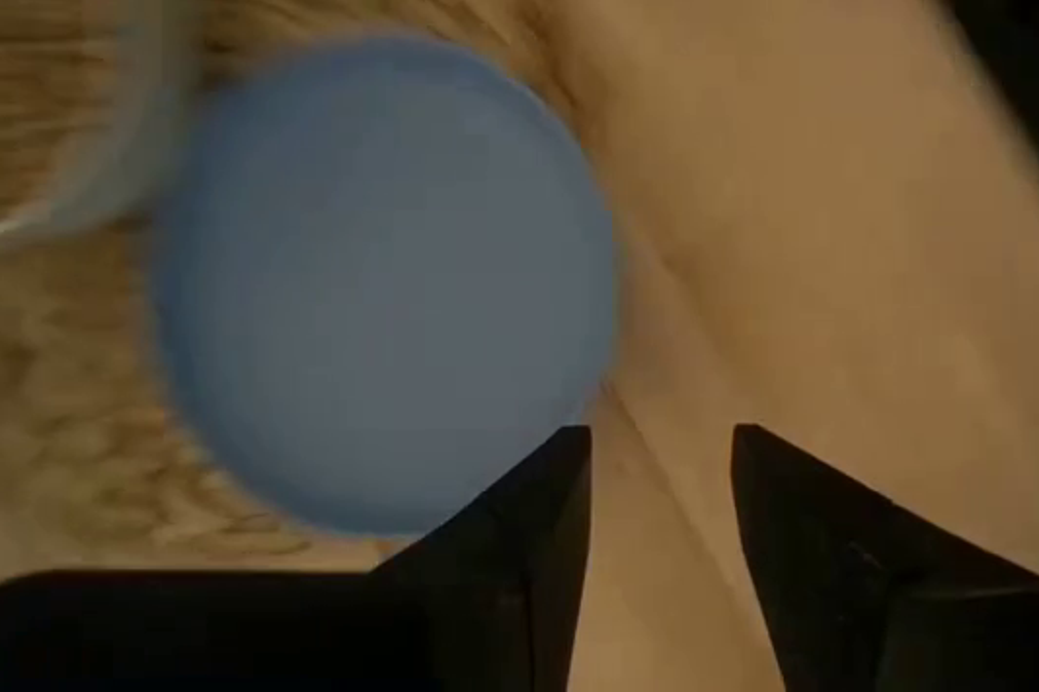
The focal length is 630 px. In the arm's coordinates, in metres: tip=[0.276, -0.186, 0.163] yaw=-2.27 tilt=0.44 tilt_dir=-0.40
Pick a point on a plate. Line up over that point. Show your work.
Plate: at (383, 279)
Going straight down, the gripper lands at: (695, 419)
Error right in the image ~ -0.137 m
Error up in the image ~ 0.061 m
Image right, in the arm's axes = (cos(yaw), sin(yaw)) = (cos(-2.27), sin(-2.27)) = (-0.644, -0.765)
Image up, in the arm's axes = (-sin(yaw), cos(yaw)) = (0.765, -0.644)
Move = error right * image right + error up * image up = -0.137 * (-0.644, -0.765) + 0.061 * (0.765, -0.644) = (0.135, 0.066) m
New position = tip + move = (0.276, -0.186) + (0.135, 0.066) = (0.411, -0.120) m
Distance to move = sqrt(0.135**2 + 0.066**2) = 0.150 m
Lined up before the move (within 0.02 m)? 0.150 >= 0.02, so no
